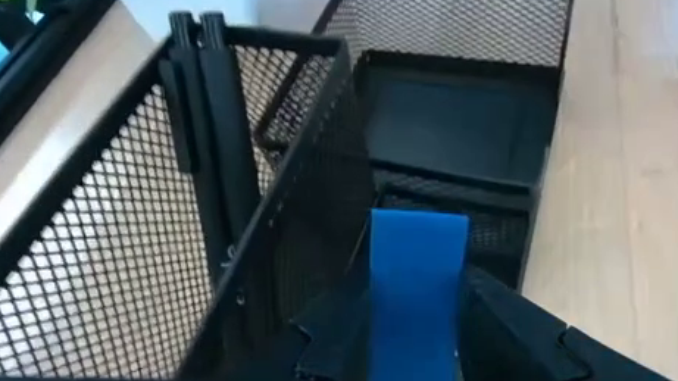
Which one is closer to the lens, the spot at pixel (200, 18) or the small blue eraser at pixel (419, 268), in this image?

The small blue eraser at pixel (419, 268)

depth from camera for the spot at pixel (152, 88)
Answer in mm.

129 mm

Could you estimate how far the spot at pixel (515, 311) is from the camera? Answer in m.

0.077 m

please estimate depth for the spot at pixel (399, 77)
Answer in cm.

24.5 cm

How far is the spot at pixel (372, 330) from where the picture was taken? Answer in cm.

9.3 cm

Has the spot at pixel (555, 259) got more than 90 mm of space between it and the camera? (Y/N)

Y

